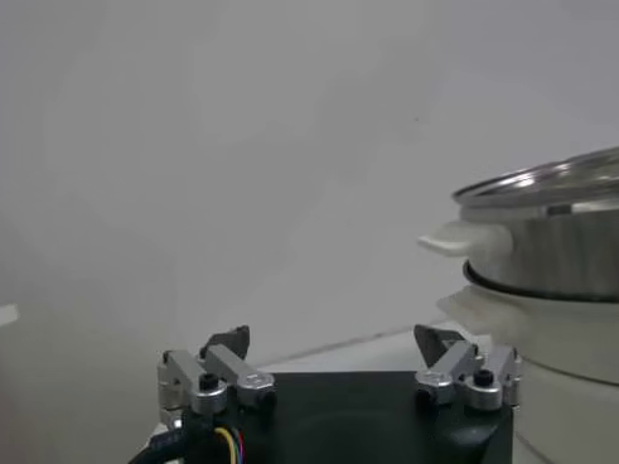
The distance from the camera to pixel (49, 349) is 67.0 cm.
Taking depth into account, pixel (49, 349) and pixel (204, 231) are 32.4 cm apart.
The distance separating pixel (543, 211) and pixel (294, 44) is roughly 48.3 cm.
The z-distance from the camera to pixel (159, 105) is 62.8 cm.
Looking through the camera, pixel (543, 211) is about 25.7 cm away.
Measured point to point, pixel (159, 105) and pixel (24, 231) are 29.2 cm apart.
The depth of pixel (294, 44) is 62.2 cm.
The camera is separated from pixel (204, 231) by 65.1 cm.
